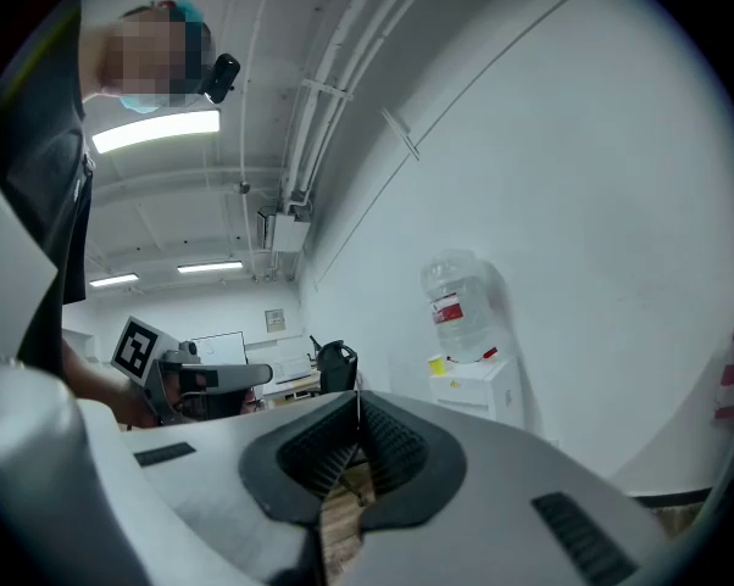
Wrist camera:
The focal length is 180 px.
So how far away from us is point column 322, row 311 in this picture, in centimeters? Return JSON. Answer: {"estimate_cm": 287}
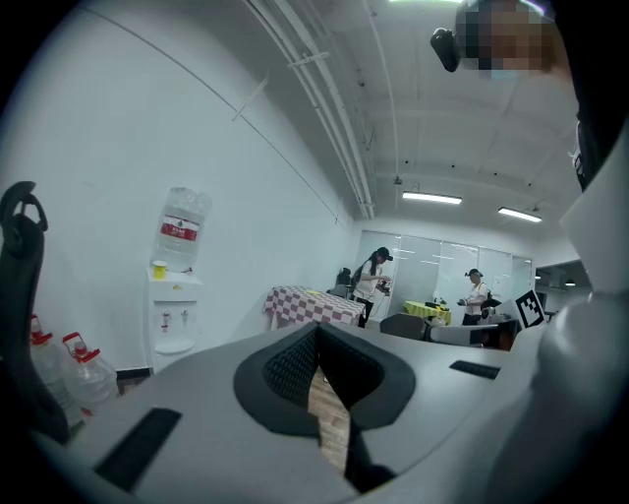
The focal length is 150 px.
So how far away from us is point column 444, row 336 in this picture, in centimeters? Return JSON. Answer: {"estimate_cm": 15}
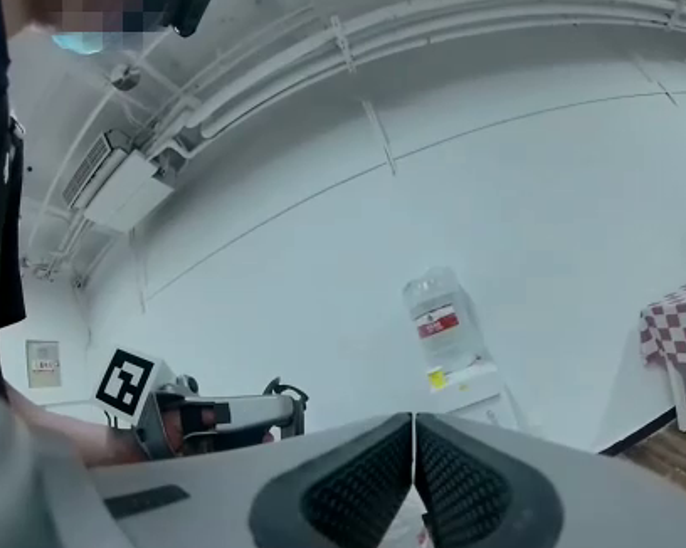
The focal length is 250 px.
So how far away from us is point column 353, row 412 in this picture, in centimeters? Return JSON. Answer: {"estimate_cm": 131}
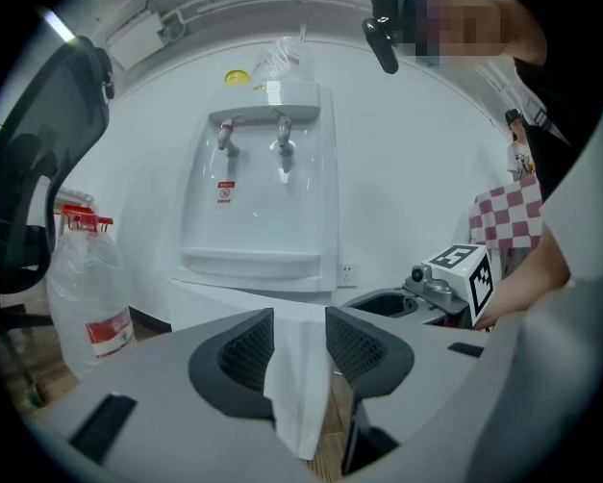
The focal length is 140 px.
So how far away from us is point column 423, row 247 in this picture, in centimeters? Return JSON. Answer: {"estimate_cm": 51}
